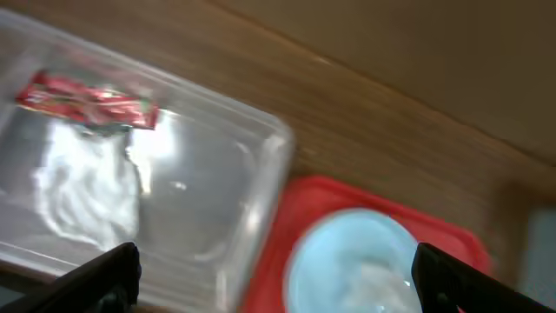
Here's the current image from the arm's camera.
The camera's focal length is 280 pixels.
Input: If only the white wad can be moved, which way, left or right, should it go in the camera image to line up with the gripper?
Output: Right
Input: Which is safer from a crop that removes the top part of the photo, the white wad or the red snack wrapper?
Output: The white wad
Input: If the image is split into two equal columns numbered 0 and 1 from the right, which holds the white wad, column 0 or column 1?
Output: Column 1
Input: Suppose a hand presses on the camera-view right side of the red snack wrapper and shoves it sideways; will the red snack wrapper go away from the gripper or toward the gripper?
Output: Away from the gripper
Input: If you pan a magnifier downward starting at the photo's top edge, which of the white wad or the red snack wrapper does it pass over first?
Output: The red snack wrapper
